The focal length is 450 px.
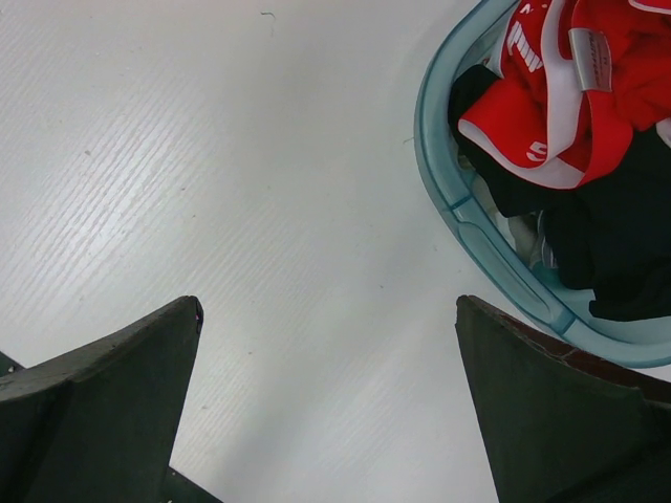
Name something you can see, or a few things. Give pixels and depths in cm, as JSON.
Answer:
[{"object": "teal basket", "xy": [476, 225], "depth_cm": 26.0}]

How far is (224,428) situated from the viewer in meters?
0.339

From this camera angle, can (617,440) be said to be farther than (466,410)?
No

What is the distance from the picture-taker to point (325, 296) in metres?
0.338

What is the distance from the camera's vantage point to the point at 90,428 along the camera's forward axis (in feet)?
0.269

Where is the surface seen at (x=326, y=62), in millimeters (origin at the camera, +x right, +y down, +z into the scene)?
(-6, -136, 325)

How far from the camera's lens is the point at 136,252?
32.2 centimetres

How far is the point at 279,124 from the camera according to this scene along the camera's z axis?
325 millimetres

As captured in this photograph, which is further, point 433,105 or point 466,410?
point 466,410

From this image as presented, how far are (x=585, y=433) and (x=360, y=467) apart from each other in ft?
1.024

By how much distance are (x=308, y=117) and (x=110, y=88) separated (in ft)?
0.455

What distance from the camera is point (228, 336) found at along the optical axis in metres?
0.334

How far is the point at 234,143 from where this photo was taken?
1.059ft

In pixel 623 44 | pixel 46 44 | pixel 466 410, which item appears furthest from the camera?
pixel 466 410

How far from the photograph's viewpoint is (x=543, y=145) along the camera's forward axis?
0.874 feet

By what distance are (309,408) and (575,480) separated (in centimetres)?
28.5

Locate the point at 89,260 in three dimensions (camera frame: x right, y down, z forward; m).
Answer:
(-0.175, 0.006, 0.319)

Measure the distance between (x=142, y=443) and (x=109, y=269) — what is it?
249mm
